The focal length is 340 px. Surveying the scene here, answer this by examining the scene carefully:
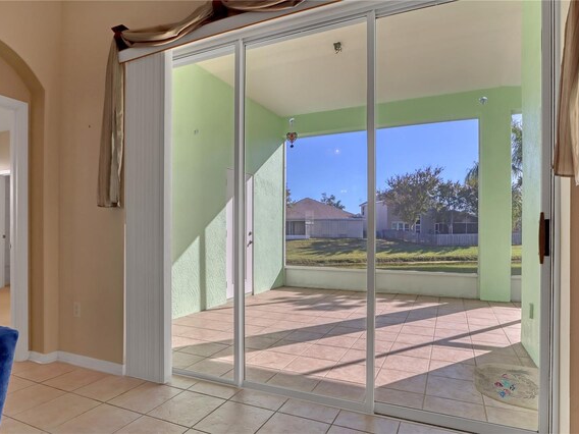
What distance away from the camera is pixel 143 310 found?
2.60 meters

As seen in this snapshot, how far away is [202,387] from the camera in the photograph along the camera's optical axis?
245 cm

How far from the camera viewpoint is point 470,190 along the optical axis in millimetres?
2668

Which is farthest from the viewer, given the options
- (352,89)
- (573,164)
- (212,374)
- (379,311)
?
(352,89)

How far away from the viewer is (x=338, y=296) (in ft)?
13.6

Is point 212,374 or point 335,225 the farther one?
point 335,225

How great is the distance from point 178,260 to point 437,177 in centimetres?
274

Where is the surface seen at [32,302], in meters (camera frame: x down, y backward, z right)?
(0.75, -2.97, -2.25)

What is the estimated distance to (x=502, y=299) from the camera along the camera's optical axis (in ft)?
9.12

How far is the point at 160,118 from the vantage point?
2578 mm

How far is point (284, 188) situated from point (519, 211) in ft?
8.64

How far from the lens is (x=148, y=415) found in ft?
6.86

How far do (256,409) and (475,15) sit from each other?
355cm

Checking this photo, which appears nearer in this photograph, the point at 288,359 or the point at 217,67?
the point at 288,359

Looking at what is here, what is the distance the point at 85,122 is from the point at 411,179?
9.48ft

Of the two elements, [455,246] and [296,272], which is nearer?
[455,246]

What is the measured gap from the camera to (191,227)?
12.5ft

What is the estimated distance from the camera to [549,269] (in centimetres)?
175

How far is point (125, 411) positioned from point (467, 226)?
2710mm

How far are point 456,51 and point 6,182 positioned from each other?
7.68 m

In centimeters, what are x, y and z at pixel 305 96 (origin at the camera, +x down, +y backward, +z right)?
(-157, -438, 21)

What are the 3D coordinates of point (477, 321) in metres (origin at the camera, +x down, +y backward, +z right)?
(0.95, -3.06, 1.72)

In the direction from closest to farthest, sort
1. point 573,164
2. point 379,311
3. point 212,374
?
point 573,164 → point 212,374 → point 379,311
